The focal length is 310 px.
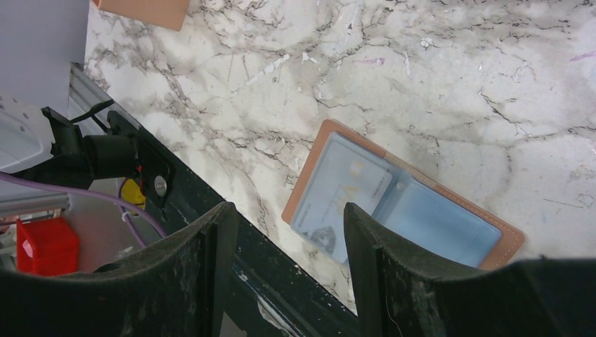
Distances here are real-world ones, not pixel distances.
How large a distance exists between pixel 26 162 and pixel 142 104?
0.524 ft

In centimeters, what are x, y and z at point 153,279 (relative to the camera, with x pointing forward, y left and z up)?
(6.5, 3.2, -2.4)

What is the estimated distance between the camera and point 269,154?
29.9 cm

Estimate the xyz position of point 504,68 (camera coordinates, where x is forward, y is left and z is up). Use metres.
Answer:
(0.180, -0.122, 0.061)

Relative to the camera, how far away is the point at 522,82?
175mm

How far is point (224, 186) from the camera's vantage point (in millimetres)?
346

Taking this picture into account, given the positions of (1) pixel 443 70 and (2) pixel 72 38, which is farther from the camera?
(2) pixel 72 38

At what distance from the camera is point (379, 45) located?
223 mm

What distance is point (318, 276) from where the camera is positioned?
10.94 inches

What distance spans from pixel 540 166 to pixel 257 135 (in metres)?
0.227

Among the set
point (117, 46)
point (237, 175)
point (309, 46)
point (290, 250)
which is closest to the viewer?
point (309, 46)

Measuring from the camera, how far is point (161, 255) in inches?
3.28

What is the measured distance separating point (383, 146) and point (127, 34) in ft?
1.401

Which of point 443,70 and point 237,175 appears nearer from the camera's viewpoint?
point 443,70

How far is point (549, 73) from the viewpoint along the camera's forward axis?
167 millimetres

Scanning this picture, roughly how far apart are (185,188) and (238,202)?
4.02 inches

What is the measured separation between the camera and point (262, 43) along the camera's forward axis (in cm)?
29.1

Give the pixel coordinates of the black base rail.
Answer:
(232, 295)
